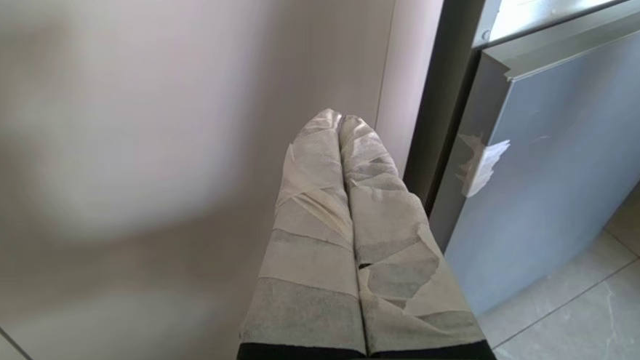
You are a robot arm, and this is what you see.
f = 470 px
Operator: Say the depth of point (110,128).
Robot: ~39.0 cm
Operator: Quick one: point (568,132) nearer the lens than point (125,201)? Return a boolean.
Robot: False
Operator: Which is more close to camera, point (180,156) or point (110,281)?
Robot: Point (180,156)
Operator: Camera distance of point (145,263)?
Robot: ~52.9 cm
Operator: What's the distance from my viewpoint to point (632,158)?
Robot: ~91.2 cm
